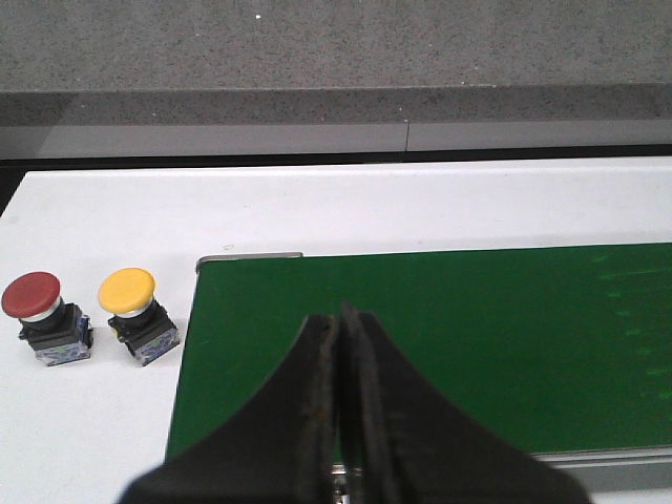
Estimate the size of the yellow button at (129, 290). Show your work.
Real span ~ 3.7 cm
Opposite edges: (100, 290), (153, 290)
Apparent span = 153 - 100 = 53 px
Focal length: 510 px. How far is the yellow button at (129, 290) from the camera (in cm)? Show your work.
Depth = focal length * real span / apparent span = 510 * 3.7 / 53 = 35.6 cm
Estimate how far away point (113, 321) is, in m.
0.382
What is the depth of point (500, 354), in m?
0.329
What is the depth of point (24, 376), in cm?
39.7
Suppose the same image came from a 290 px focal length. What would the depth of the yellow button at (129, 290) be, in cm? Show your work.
Depth = focal length * real span / apparent span = 290 * 3.7 / 53 = 20.2 cm
